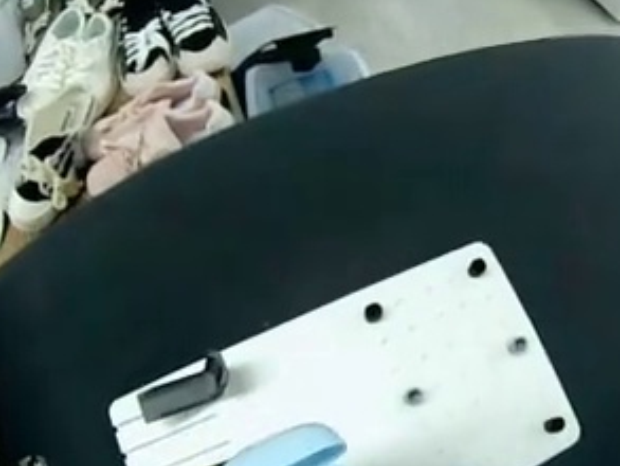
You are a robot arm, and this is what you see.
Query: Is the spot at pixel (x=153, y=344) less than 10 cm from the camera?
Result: No
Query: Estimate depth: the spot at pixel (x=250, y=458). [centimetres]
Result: Approx. 13.0 cm
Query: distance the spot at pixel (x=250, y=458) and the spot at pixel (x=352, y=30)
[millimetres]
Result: Approx. 1715 mm
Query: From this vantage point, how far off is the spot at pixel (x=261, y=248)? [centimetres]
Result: Approx. 33.2 cm
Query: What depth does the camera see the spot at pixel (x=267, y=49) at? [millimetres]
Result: Approx. 1303 mm
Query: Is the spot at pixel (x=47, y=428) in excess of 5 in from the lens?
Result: Yes
